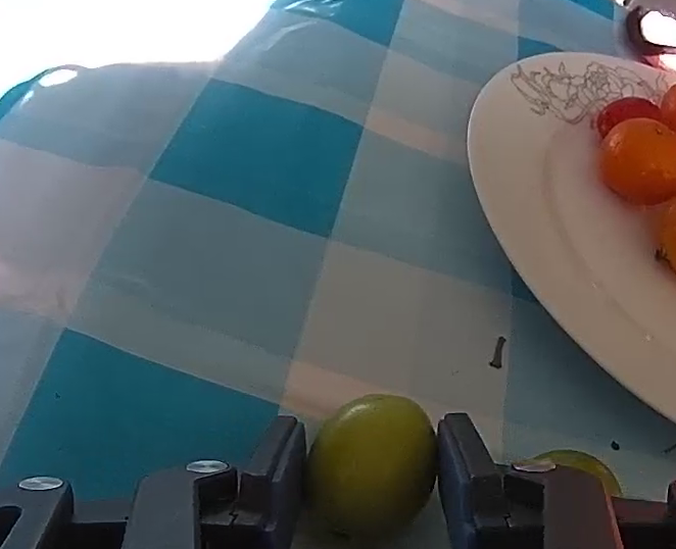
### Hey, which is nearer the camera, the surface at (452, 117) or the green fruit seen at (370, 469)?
green fruit seen at (370, 469)

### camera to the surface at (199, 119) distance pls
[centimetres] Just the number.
23.8

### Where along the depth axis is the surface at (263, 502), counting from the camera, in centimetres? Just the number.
10.5

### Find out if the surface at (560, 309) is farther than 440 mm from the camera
no

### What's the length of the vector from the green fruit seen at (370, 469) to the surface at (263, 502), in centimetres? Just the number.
3.5

